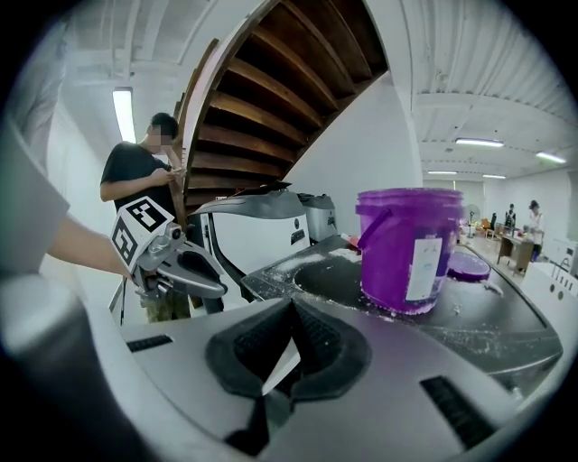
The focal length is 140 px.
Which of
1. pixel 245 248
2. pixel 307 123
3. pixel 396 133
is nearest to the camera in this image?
pixel 245 248

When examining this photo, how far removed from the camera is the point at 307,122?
4.100ft

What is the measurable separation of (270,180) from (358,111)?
1464 millimetres

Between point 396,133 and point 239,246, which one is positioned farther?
point 396,133

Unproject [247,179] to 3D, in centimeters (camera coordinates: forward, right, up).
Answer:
(168.8, -60.6, 69.0)

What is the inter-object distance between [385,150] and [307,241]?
1261 millimetres

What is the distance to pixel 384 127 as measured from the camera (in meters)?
1.04

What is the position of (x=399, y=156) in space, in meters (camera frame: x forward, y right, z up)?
(1.043, 1.056, 0.739)

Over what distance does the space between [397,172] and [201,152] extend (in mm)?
1889

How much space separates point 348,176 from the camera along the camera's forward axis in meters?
1.38

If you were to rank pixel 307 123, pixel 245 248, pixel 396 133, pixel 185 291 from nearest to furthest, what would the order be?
pixel 185 291 < pixel 245 248 < pixel 396 133 < pixel 307 123

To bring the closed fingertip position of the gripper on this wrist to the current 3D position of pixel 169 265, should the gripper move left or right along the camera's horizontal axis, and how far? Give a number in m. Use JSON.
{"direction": "left", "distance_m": 0.171}

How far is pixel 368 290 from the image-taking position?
7.47 inches

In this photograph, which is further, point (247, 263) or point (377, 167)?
point (377, 167)

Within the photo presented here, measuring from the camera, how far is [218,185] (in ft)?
4.62

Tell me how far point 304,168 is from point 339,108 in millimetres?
827

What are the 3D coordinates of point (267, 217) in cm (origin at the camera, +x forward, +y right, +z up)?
(52.5, -9.8, 5.5)

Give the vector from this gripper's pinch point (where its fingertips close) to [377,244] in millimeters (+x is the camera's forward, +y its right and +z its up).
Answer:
(55, 117, 35)

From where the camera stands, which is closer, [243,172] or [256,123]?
[256,123]

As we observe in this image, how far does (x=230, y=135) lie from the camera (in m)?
1.01

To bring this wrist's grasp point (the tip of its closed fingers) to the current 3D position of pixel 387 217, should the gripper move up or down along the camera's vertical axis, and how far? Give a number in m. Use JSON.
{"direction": "up", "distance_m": 0.068}

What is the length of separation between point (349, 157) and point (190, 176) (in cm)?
166.4

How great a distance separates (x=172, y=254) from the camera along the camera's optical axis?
17.0 cm

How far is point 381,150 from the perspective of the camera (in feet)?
3.68

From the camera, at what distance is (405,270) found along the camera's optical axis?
0.13 meters

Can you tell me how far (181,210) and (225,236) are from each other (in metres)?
1.15

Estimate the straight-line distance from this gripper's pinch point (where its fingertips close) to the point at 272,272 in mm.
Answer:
214
